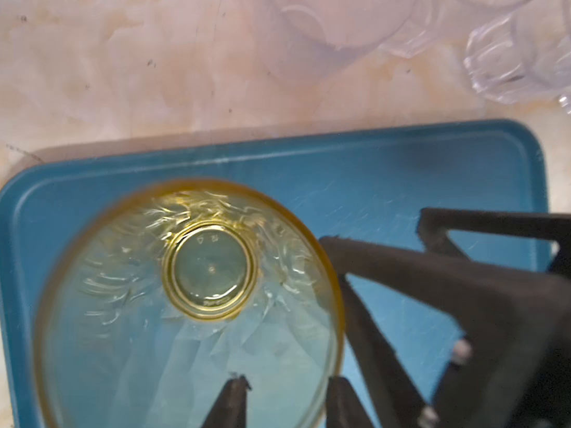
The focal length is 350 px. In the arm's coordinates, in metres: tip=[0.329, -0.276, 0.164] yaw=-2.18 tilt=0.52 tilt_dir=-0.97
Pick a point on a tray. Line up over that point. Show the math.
Tray: at (357, 182)
Spot straight below the gripper: (240, 280)
Error right in the picture ≈ 0.083 m
Error up in the picture ≈ 0.064 m
Picture right, in the arm's axes = (cos(yaw), sin(yaw)) = (cos(-2.18), sin(-2.18)) = (-0.572, -0.820)
Picture up, in the arm's axes = (-sin(yaw), cos(yaw)) = (0.820, -0.572)
Move = error right * picture right + error up * picture up = 0.083 * (-0.572, -0.820) + 0.064 * (0.820, -0.572) = (0.005, -0.105) m
Target = tip + move = (0.329, -0.276) + (0.005, -0.105) = (0.334, -0.381) m
Distance to move = sqrt(0.005^2 + (-0.105)^2) = 0.105 m
Lined up before the move (within 0.02 m)? 0.105 >= 0.02, so no
